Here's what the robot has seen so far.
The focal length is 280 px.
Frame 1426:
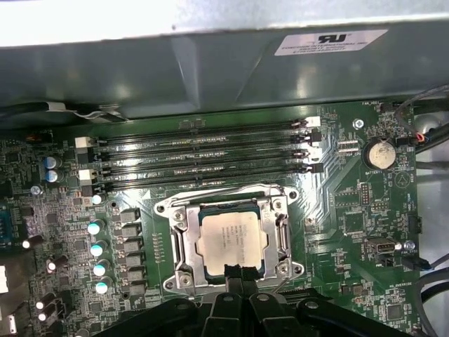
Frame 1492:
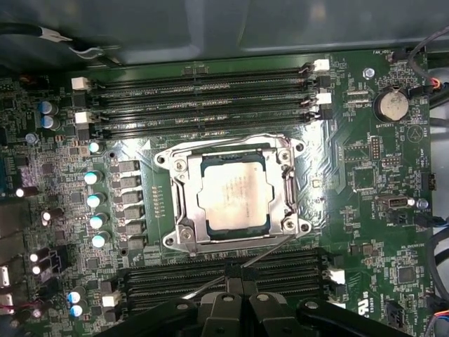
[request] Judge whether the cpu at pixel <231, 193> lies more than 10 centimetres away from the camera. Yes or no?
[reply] Yes
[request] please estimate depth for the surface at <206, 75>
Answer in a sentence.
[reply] The estimated depth of the surface at <206, 75> from the camera is 18.3 centimetres.
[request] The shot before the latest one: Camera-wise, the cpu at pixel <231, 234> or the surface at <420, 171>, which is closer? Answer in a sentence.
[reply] Between the cpu at pixel <231, 234> and the surface at <420, 171>, the one more in the foreground is the cpu at pixel <231, 234>.
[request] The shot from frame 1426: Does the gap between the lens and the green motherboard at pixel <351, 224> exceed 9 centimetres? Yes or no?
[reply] Yes
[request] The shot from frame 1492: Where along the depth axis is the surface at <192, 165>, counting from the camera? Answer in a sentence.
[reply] Relative to the camera, the surface at <192, 165> sits at a depth of 18.4 centimetres.
